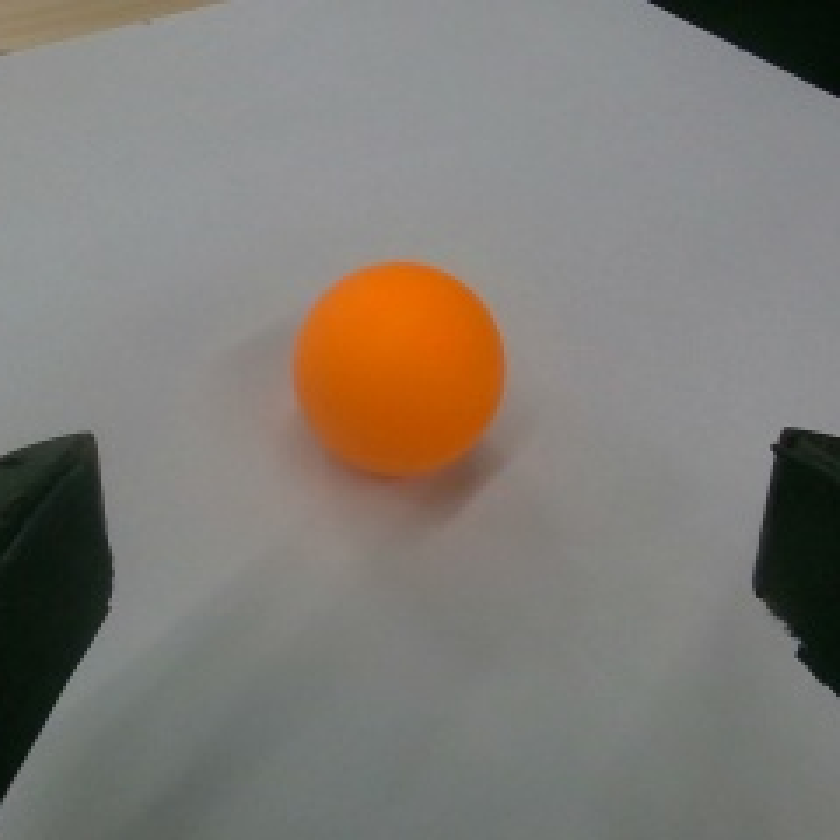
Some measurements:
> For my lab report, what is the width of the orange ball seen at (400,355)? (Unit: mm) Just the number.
37
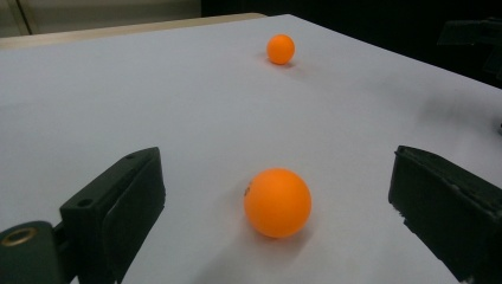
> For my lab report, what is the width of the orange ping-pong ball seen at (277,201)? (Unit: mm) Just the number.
37
